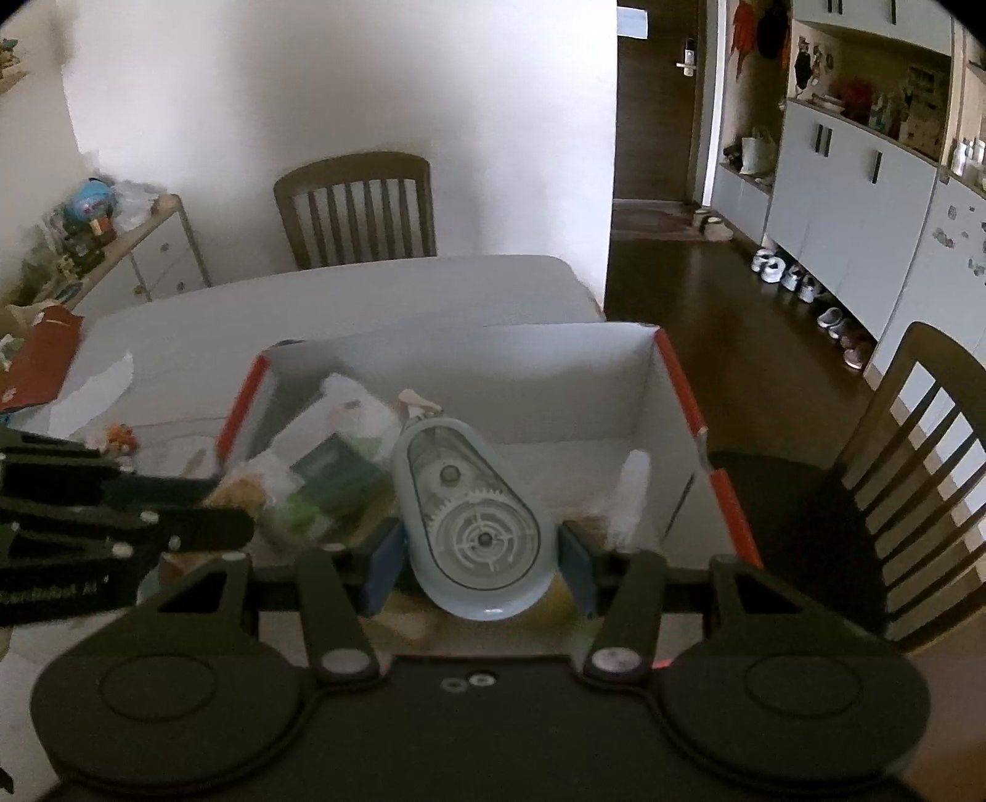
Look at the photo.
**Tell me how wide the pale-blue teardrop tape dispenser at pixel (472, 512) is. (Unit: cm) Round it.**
I'd say 4 centimetres.

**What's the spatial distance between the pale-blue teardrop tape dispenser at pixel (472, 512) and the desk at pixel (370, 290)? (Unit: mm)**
My estimate is 470 millimetres.

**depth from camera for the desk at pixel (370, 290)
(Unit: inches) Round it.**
The depth is 22 inches.

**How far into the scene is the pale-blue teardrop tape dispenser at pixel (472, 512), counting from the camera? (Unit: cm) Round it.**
15 centimetres.

